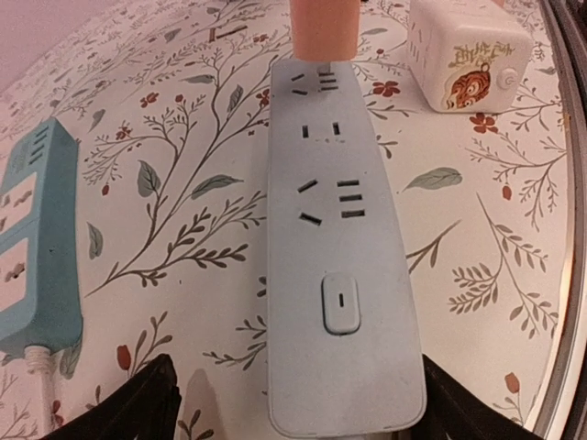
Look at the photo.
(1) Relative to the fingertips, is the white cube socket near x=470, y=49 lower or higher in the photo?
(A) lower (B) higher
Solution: B
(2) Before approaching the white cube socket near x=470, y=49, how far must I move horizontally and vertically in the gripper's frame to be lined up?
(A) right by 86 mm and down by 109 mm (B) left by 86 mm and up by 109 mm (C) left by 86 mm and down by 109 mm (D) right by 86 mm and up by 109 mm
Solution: D
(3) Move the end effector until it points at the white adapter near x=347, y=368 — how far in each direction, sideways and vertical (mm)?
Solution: Right by 14 mm and up by 19 mm.
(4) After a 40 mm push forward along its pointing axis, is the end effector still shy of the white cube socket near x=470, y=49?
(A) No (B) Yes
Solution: B
